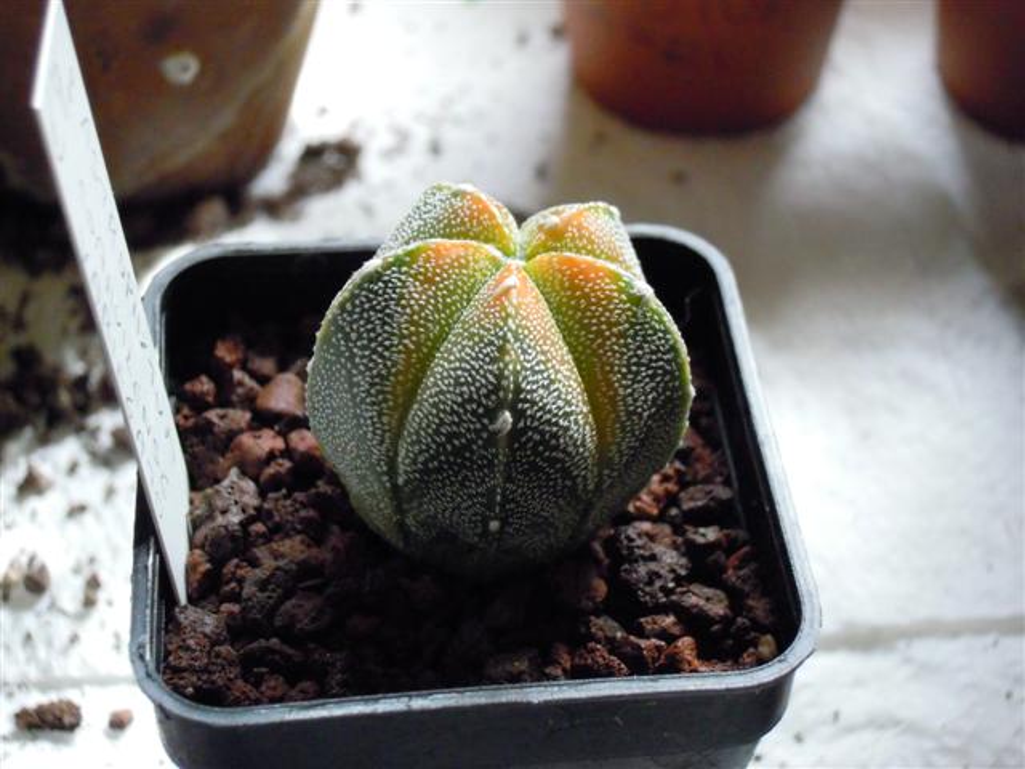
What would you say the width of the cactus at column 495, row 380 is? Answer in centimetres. Just about 3.8 centimetres.
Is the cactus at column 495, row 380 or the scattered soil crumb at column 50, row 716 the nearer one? The cactus, it seems.
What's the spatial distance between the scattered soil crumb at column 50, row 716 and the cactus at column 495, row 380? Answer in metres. That's roughly 0.084 metres.
